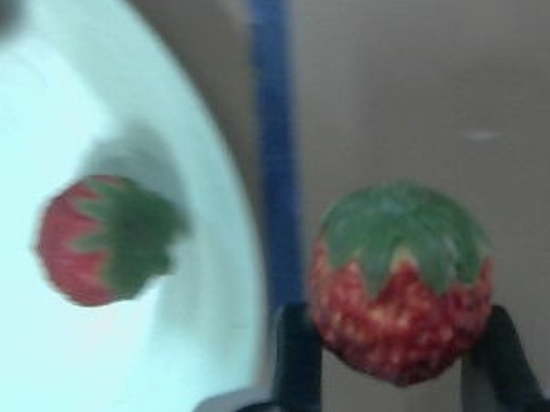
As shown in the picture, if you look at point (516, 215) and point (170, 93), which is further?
point (516, 215)

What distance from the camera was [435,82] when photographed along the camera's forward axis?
19.4cm

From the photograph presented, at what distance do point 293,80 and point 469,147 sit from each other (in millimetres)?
45

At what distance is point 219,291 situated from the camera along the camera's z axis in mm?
207

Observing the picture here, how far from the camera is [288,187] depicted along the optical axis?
0.690ft

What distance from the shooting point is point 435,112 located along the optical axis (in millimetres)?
197

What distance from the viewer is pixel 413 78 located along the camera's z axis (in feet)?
0.637

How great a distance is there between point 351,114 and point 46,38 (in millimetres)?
72

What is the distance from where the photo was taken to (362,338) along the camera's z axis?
0.450 ft

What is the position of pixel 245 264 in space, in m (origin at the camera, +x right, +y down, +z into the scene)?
(-0.007, 0.013, 0.197)

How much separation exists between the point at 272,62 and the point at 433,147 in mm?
43

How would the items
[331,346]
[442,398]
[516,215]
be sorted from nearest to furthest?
[331,346] → [516,215] → [442,398]

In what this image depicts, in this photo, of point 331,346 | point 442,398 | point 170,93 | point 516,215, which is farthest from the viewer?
point 442,398

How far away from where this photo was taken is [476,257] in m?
0.141

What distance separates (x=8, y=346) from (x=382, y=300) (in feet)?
0.448

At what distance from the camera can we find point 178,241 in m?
0.208

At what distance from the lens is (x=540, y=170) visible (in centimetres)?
19.9

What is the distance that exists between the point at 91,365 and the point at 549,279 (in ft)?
0.402

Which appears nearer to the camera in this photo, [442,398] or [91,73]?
[91,73]

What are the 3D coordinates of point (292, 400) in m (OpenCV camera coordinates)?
(0.003, 0.027, 0.122)

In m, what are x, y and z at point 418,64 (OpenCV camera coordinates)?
(0.033, -0.033, 0.193)

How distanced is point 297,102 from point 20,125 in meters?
0.067
